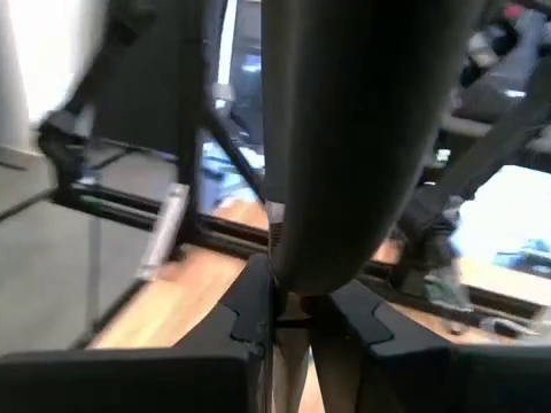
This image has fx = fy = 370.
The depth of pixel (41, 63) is 2.2 m.
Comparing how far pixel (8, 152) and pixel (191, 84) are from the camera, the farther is pixel (8, 152).
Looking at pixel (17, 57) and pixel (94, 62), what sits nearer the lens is pixel (94, 62).
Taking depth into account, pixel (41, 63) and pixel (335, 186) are 2.7 m apart.
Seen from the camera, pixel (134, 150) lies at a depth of 2.8 m.
